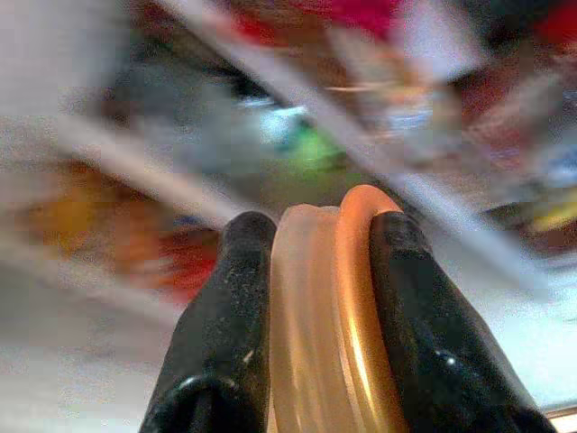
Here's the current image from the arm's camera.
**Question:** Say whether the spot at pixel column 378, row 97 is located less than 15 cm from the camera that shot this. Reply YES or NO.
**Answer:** NO

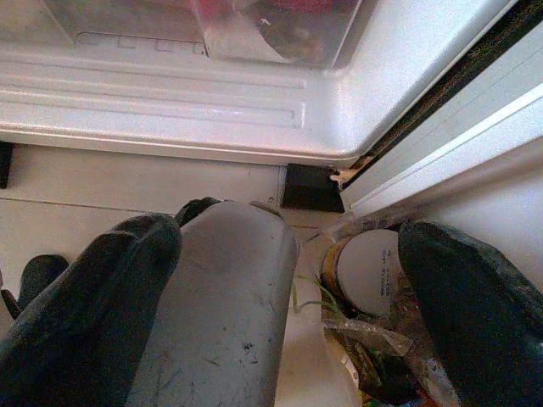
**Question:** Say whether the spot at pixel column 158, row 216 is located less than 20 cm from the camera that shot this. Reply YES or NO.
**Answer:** YES

